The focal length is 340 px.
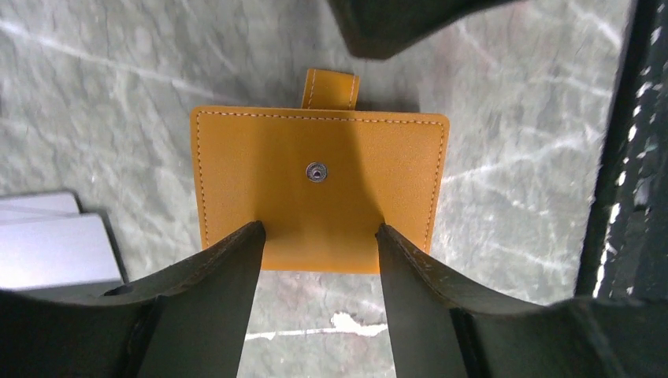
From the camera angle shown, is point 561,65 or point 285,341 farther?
point 285,341

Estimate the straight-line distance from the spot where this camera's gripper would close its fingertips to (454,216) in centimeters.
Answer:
7.0

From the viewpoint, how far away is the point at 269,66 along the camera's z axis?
5.72 inches

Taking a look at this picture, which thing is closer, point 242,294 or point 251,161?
point 242,294

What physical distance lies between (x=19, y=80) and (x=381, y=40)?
0.526 feet

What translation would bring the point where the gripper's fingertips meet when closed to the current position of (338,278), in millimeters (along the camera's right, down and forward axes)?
(9, 28, 30)

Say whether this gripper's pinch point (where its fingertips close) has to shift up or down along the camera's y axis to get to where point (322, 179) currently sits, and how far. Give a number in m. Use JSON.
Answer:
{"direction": "up", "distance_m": 0.022}

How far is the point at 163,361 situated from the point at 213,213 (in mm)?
89

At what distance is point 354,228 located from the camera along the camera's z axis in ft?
0.50

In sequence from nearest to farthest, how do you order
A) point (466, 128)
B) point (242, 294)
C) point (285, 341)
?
point (242, 294), point (466, 128), point (285, 341)

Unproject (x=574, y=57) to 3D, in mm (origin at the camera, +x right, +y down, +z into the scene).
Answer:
(107, -59, 148)

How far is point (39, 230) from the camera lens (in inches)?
6.34

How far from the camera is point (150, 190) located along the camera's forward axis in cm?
16.1

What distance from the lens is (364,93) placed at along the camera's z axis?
15.0 centimetres

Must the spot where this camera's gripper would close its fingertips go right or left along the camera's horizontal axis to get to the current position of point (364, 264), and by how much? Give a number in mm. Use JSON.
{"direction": "right", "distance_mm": 21}

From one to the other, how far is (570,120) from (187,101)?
175 millimetres

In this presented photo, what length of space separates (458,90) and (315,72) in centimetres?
6.5

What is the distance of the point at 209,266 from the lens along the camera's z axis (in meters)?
0.09

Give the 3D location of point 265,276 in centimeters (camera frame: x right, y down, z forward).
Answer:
(-3.5, 4.5, 17.7)

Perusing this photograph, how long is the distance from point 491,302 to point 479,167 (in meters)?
0.11

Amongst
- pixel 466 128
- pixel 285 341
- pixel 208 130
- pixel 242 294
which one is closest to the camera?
pixel 242 294

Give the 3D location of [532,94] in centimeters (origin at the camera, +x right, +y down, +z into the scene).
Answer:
(9.0, -4.4, 15.3)

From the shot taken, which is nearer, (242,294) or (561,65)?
(242,294)

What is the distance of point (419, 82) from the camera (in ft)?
0.49

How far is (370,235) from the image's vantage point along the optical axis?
15.4cm

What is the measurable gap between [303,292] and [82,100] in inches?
5.39

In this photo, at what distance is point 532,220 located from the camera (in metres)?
0.17
